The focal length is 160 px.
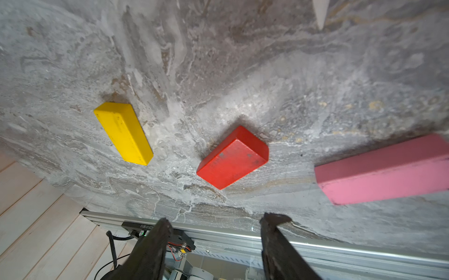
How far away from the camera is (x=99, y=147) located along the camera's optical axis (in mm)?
190

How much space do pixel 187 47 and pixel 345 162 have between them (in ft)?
0.395

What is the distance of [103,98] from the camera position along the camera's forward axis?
134 millimetres

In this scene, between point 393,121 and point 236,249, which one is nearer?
point 393,121

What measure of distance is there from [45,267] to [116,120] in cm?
57.0

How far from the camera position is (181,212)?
24.9 centimetres

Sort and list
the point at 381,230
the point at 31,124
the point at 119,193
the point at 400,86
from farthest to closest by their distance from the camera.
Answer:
the point at 119,193 → the point at 31,124 → the point at 381,230 → the point at 400,86

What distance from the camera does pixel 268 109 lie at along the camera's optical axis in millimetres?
99

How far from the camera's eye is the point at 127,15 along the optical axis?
8.8 centimetres

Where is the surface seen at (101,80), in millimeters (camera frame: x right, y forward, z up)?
(-90, 123, 42)

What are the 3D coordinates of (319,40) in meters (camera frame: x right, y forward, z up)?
(0.047, 0.071, 0.041)

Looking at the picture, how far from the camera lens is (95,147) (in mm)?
194

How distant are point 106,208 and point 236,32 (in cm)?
44.0

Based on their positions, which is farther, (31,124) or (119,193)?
(119,193)

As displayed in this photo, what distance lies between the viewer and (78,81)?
13.0 cm

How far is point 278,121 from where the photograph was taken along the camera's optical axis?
0.103m

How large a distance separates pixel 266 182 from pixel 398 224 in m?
0.112
